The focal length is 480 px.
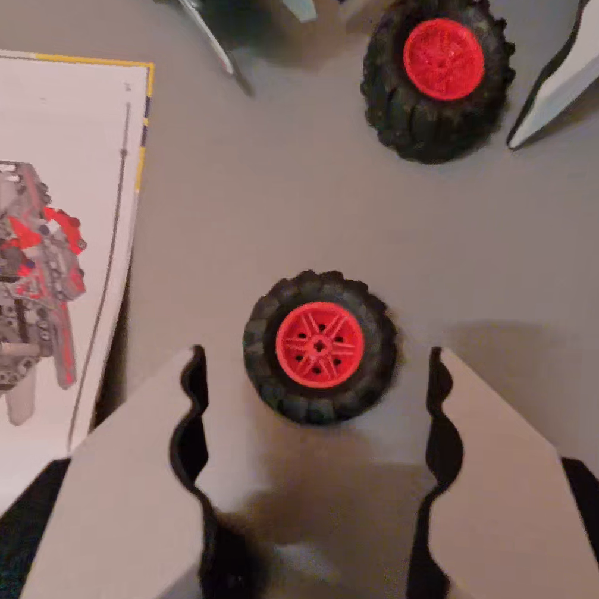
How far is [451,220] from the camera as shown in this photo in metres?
0.206

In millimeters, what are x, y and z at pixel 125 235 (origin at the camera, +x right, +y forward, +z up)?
(-70, 208, 23)

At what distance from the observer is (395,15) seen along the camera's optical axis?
0.201 metres

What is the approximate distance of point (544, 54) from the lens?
0.738 ft

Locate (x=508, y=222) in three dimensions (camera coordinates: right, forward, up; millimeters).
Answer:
(87, 205, 29)

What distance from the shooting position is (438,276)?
0.653 ft

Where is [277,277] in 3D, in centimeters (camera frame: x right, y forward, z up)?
(-0.8, 20.1, 0.6)

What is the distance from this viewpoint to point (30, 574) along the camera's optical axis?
0.212 ft

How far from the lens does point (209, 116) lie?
0.730ft

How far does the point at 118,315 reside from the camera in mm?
193

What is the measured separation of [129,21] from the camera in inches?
9.28

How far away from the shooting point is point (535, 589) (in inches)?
2.34
